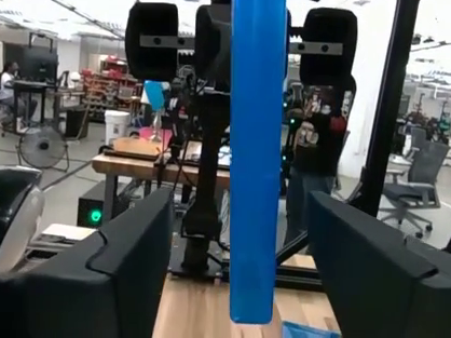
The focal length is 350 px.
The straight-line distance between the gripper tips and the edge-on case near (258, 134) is 0.03 m.
